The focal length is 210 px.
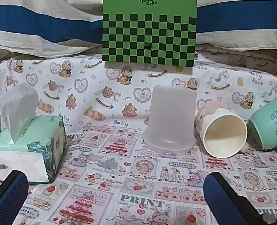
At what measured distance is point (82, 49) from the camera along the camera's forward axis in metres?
0.456

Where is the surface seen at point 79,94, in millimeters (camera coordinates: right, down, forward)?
(-127, -38, 432)

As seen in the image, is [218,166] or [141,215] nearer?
[141,215]

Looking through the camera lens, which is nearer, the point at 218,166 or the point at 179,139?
the point at 218,166

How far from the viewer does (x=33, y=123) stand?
0.937 ft

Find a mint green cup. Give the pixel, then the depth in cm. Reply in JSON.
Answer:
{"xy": [272, 122], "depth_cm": 33.6}

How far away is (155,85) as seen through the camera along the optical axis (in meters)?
0.409

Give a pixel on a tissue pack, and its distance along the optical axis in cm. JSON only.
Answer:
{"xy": [27, 147], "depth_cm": 23.2}

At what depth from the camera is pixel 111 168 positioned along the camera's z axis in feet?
0.992

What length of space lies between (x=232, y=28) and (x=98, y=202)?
1.374ft

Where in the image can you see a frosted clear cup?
(169,120)

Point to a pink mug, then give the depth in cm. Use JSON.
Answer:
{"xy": [223, 130], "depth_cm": 36.5}

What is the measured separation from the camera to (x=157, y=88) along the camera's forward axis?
35.7 cm

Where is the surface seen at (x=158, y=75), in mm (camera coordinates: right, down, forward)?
(40, -73, 405)

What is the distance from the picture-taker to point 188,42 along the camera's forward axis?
360 mm

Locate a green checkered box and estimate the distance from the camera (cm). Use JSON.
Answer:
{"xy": [149, 32], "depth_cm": 36.1}

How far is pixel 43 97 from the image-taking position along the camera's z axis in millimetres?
451

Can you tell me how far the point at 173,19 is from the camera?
347 millimetres

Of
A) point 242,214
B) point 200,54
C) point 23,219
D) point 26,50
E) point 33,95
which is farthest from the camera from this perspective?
point 200,54

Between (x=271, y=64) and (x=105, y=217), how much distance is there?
537 millimetres

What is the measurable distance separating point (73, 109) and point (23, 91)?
0.176 meters

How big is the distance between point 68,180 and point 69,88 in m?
0.238
